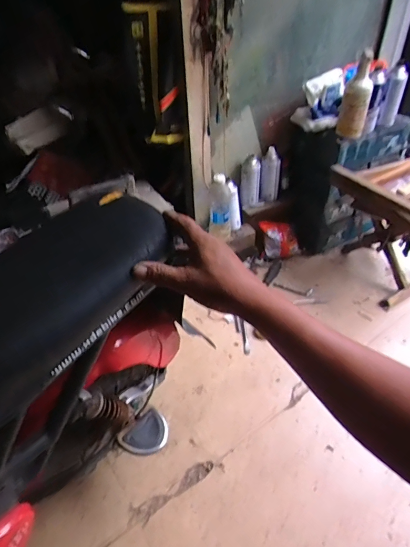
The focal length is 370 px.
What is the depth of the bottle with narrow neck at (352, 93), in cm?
94.5
